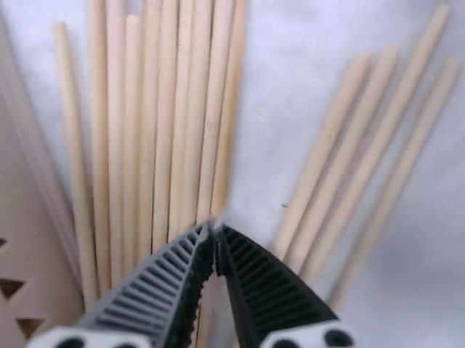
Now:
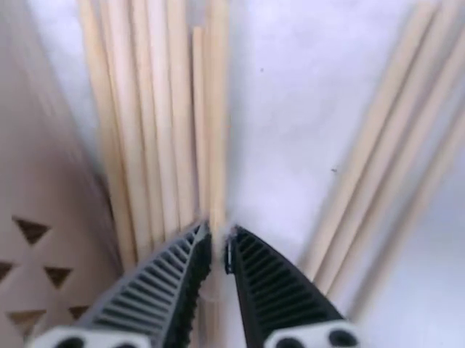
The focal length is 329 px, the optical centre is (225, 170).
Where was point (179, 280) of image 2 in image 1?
moved
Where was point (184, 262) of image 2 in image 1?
moved
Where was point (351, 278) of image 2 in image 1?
hidden
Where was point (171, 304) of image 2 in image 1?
moved
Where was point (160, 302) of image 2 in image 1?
moved
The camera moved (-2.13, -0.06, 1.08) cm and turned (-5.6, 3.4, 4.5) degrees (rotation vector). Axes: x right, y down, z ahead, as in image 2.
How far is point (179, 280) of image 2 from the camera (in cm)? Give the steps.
In image 1: it moved, so can't triangulate
Depth by eye: about 12.8 cm
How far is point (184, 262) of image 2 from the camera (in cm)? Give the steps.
In image 1: it moved, so can't triangulate
Depth by eye: about 13.9 cm
